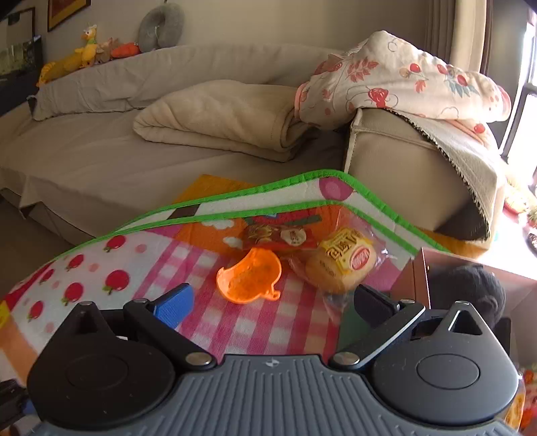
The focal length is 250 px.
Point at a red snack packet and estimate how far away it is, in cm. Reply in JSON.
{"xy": [280, 236], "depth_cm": 28.0}
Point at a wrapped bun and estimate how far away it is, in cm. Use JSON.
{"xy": [341, 267], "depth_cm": 21.1}
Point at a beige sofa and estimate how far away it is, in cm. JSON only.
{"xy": [134, 161], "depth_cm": 54.8}
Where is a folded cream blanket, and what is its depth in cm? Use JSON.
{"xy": [218, 117], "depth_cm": 50.5}
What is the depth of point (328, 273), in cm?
21.1
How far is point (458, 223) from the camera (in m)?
0.289
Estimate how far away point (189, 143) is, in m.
0.577
